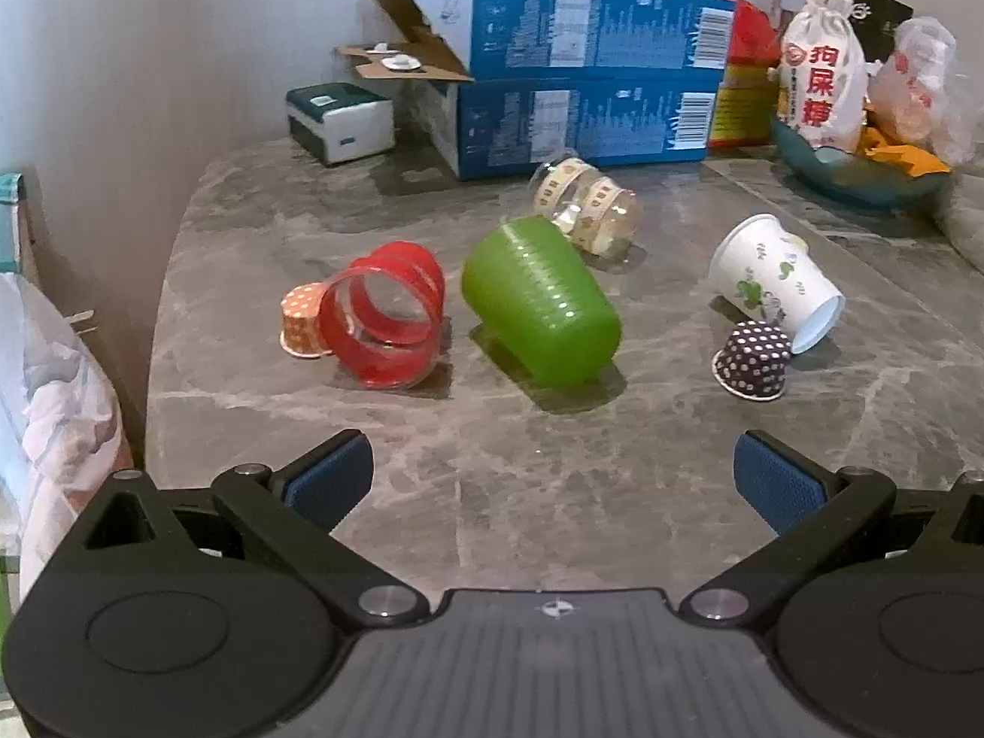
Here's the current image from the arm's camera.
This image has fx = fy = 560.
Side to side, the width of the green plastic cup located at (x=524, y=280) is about 6.1cm.
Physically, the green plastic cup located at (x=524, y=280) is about 9.7cm in length.
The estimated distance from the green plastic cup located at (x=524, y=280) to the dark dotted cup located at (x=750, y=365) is 13.6cm.
